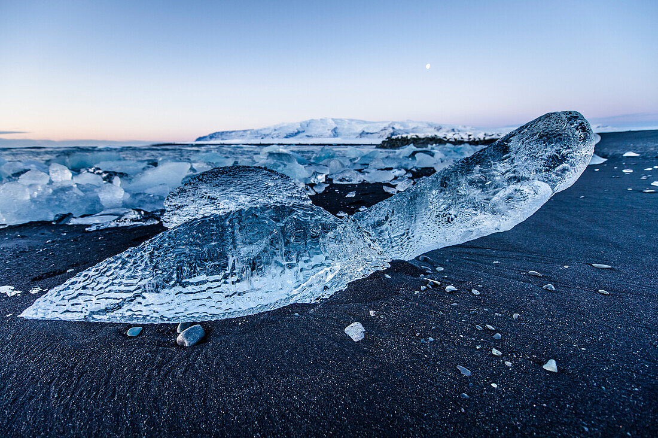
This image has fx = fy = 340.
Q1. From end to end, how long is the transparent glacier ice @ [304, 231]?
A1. 1.100 metres.

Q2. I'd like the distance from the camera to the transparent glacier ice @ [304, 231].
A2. 0.607 metres.

